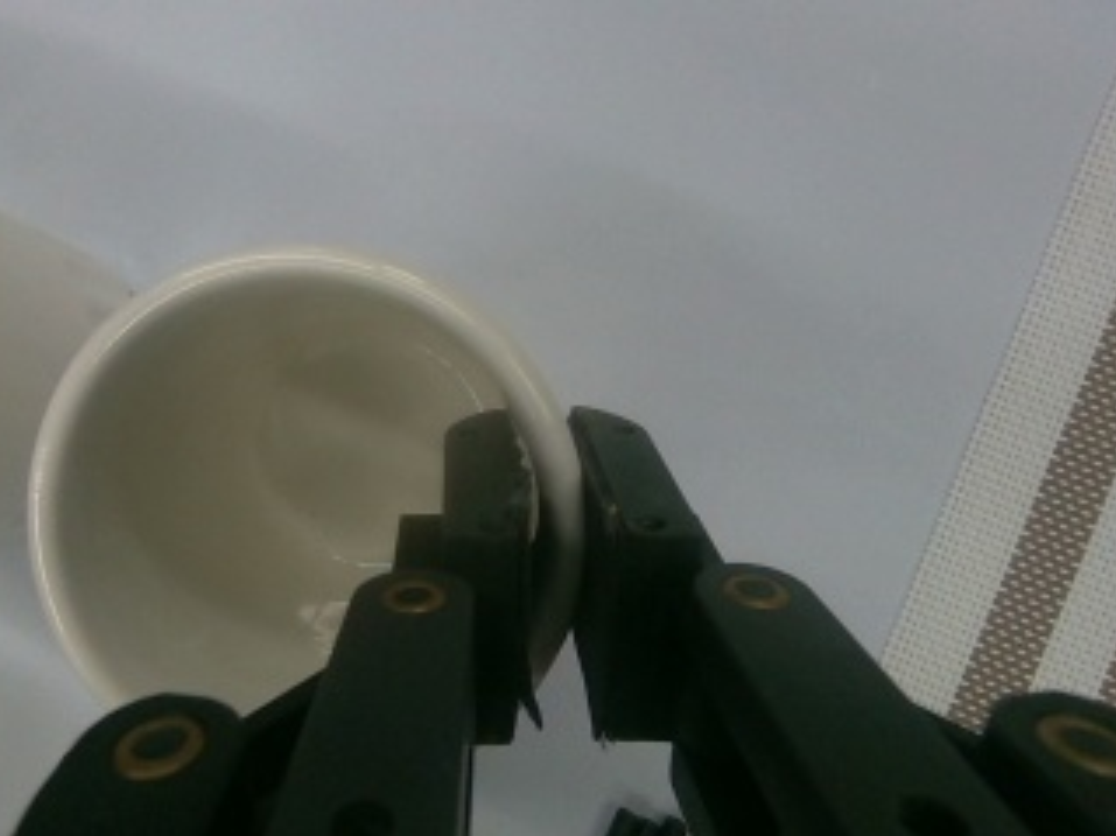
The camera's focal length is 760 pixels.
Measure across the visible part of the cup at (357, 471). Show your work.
Actual size ≈ 6.7 cm
Opposite edges: (28, 499), (575, 453)
Apparent size = √((575 − 28)² + (499 − 453)²) = 549 px
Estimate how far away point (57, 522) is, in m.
0.095
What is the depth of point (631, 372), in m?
0.151
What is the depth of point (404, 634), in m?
0.065
